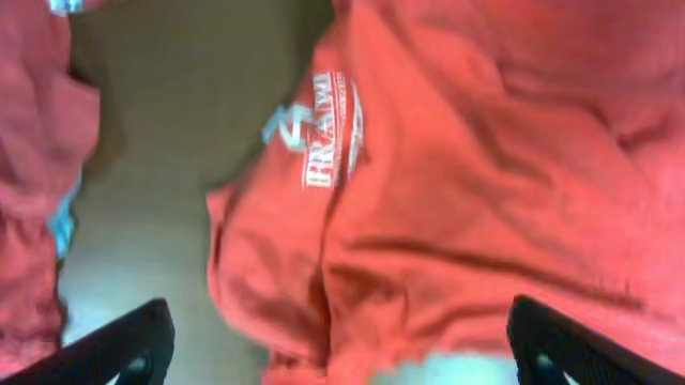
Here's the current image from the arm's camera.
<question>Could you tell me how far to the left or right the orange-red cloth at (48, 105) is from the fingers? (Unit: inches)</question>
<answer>left: 10</answer>
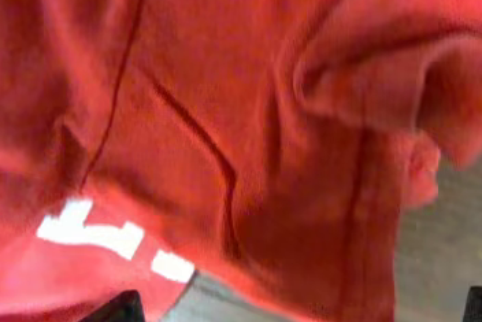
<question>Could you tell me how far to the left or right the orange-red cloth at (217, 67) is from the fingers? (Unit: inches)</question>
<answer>left: 1</answer>
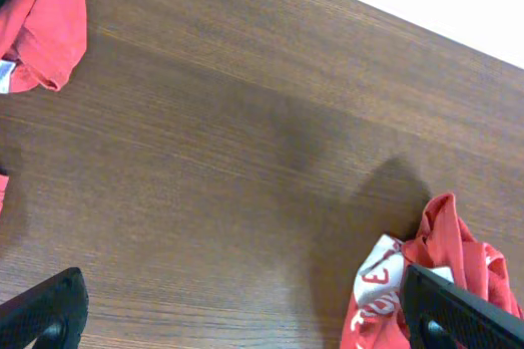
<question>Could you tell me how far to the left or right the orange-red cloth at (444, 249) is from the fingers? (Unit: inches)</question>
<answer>right: 8</answer>
